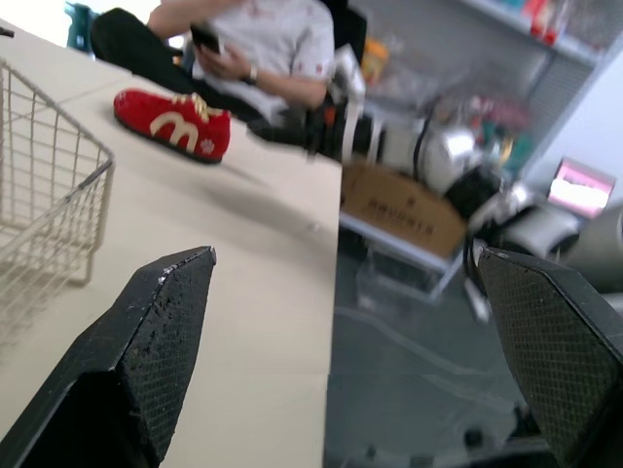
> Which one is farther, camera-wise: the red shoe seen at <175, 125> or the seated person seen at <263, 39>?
The seated person
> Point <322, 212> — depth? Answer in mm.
Roughly 530 mm
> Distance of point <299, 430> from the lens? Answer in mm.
Roughly 261 mm
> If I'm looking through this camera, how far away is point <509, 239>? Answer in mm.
Roughly 369 mm
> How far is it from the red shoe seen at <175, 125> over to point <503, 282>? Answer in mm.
Roughly 458 mm
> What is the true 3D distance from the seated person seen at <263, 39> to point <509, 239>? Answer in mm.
Roughly 1080 mm
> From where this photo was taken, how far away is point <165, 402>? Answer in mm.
Roughly 70 mm
